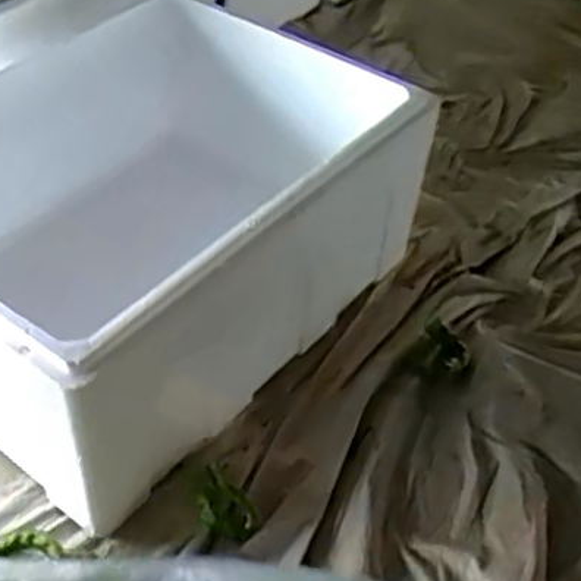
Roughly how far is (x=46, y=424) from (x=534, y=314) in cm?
63.1

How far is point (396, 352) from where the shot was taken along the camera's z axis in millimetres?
986

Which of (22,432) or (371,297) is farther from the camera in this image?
(371,297)

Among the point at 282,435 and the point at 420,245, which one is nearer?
the point at 282,435

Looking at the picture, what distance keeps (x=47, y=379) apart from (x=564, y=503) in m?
0.535

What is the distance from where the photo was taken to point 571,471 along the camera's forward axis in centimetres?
87.1

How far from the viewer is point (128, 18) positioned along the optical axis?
109.9cm

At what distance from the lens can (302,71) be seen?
1054mm

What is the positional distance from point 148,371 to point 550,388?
0.475m

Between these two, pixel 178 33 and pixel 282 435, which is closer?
pixel 282 435

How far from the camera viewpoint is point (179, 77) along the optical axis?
3.715 feet

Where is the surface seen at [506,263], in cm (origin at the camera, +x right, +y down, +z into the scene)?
(28.8, -3.5, 112.6)

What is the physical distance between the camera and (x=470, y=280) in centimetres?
110.3

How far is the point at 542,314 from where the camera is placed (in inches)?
41.02

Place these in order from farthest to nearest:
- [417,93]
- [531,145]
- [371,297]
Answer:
[531,145] → [371,297] → [417,93]

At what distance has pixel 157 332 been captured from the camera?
0.692 metres

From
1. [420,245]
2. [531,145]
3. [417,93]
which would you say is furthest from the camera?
[531,145]

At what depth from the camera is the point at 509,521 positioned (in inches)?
32.90

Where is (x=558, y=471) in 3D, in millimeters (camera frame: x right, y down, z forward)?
(279, 191, 871)

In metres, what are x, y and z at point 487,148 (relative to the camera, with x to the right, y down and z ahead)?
(0.317, -0.227, 1.369)

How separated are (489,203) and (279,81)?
36.6 cm

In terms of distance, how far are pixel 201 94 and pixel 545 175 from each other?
0.530 meters

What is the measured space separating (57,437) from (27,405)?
39 millimetres
